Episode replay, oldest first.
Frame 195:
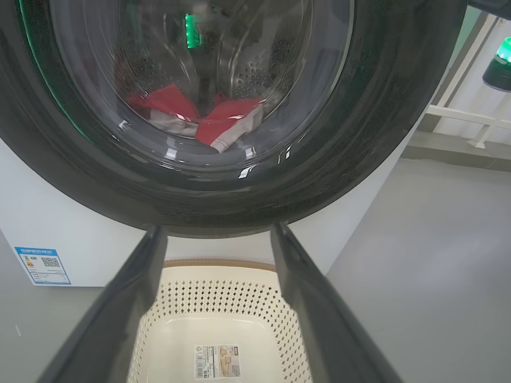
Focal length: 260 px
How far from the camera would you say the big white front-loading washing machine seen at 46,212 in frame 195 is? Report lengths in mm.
366

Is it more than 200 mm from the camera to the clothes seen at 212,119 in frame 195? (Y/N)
Y.

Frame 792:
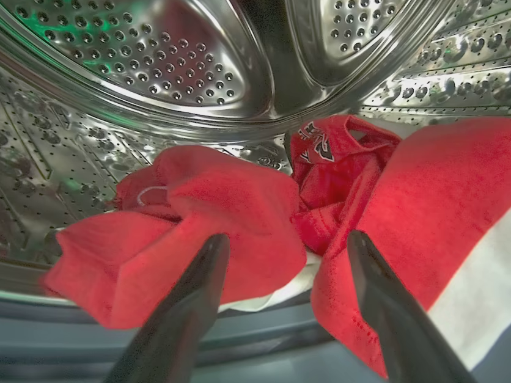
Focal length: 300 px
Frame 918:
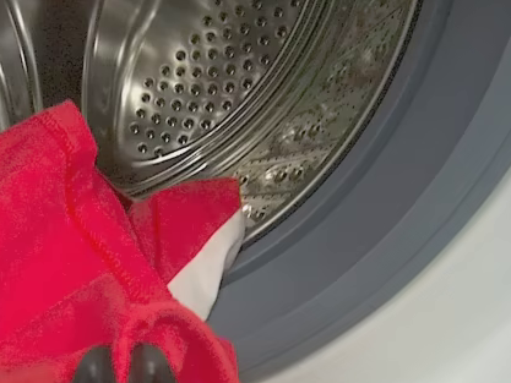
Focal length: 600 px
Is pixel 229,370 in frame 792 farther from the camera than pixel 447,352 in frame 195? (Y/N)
N.

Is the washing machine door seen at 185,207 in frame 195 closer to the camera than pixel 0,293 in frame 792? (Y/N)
N.

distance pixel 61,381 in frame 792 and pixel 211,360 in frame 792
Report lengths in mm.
69

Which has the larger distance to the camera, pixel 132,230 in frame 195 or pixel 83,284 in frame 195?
pixel 83,284 in frame 195

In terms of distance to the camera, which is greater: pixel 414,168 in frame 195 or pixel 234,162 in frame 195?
pixel 414,168 in frame 195

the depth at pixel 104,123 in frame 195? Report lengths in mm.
305

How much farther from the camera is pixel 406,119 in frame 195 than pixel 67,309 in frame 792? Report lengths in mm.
143

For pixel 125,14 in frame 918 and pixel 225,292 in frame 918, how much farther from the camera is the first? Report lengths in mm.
226

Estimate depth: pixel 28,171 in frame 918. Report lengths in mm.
223

